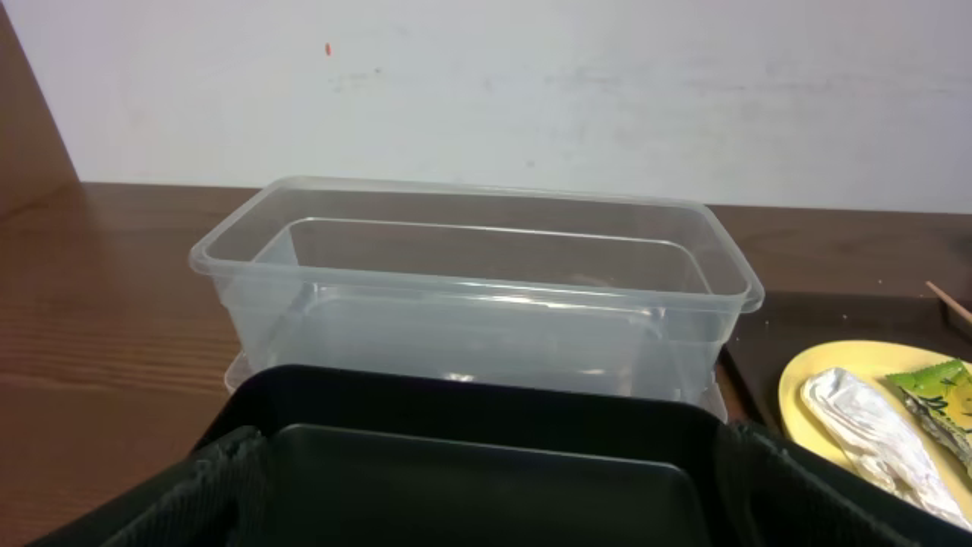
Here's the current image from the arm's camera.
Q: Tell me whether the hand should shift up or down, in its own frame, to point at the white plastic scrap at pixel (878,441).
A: Move down.
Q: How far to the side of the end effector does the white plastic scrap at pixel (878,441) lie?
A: Something like 8.5 in right.
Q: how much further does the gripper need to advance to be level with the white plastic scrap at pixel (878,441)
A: Approx. 5.2 in.
